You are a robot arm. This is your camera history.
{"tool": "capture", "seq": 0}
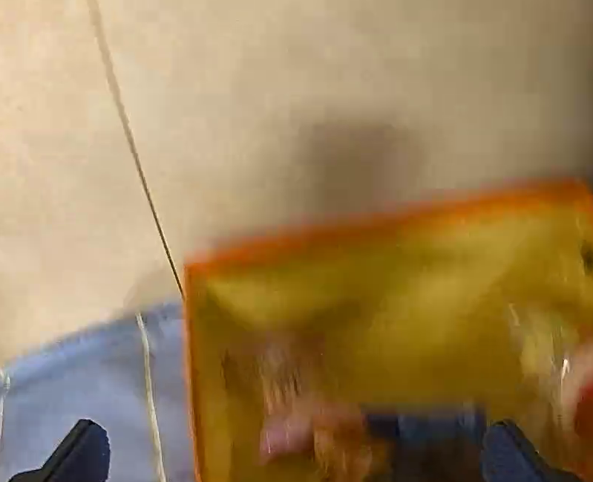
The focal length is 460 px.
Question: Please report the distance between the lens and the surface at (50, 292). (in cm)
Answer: 35.0cm.

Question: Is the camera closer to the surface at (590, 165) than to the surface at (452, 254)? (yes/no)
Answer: No.

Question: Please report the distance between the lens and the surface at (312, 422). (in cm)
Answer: 28.9cm.

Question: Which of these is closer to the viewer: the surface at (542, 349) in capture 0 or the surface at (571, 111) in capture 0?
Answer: The surface at (542, 349) in capture 0.

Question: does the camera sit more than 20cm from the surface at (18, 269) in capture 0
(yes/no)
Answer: Yes.

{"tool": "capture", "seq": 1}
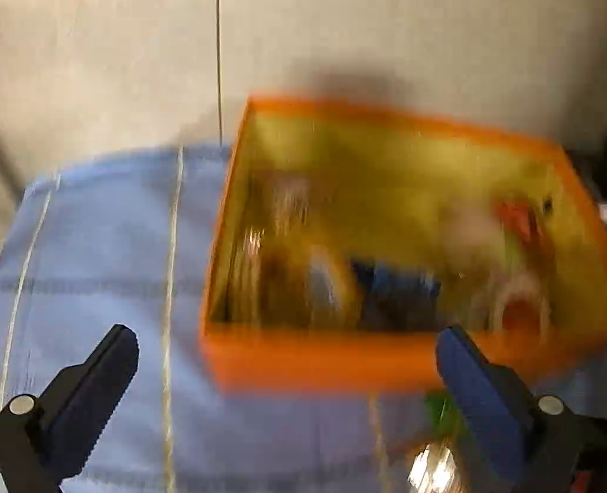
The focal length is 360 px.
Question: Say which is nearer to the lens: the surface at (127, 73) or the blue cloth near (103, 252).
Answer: The surface at (127, 73).

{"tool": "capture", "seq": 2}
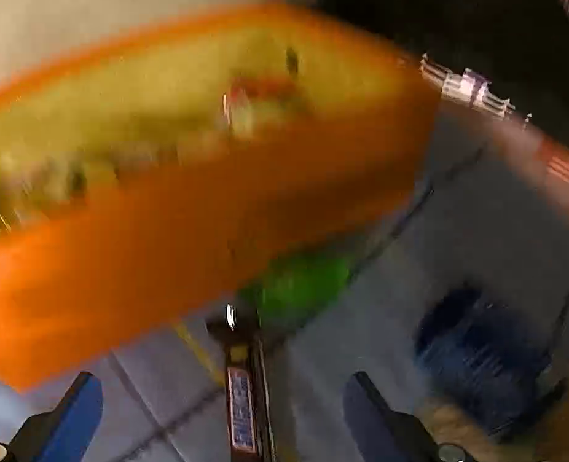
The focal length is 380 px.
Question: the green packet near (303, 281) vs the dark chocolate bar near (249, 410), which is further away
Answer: The green packet.

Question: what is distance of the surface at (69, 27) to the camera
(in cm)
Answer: 28.7cm.

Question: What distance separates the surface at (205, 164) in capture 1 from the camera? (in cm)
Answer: 33.8cm.

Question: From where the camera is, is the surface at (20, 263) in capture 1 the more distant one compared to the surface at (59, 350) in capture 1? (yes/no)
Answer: Yes.

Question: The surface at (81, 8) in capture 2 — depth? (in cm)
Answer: 28.5cm.

